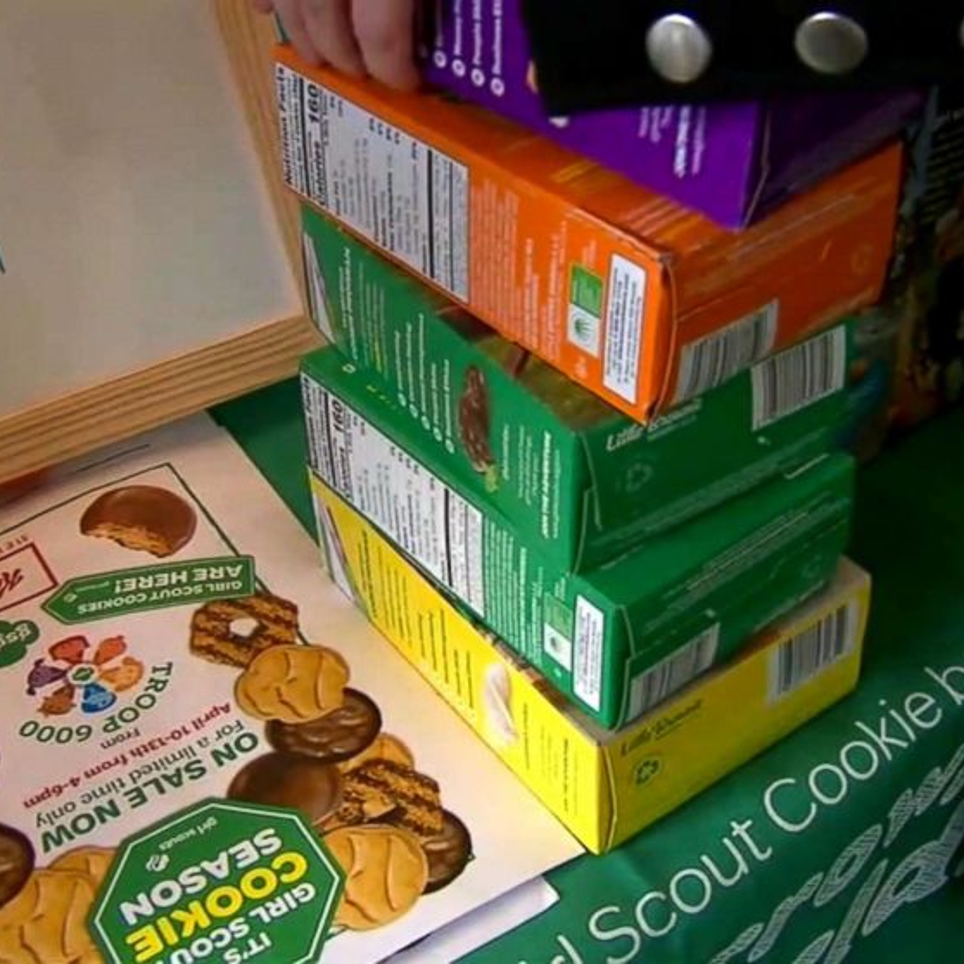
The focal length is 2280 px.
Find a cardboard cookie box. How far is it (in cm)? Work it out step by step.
Pixel: (581, 239)
Endpoints: (285, 151), (876, 301)
Size in the image = √((876 - 285)² + (301 - 151)²) = 610 px
True size ≈ 19.6 cm
Depth = focal length × true size / size in the image = 2280 × 19.6 / 610 = 73.3 cm
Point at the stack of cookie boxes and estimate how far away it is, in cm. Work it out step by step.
Pixel: (584, 434)
Endpoints: (418, 95), (736, 759)
Size in the image = √((736 - 418)² + (759 - 95)²) = 736 px
True size ≈ 25.0 cm
Depth = focal length × true size / size in the image = 2280 × 25.0 / 736 = 77.4 cm
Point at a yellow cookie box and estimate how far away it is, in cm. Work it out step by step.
Pixel: (576, 743)
Endpoints: (337, 583), (804, 723)
Size in the image = √((804 - 337)² + (723 - 583)²) = 488 px
True size ≈ 17.7 cm
Depth = focal length × true size / size in the image = 2280 × 17.7 / 488 = 82.7 cm
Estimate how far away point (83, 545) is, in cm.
93.6
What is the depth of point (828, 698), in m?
0.870
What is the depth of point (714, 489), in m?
0.777
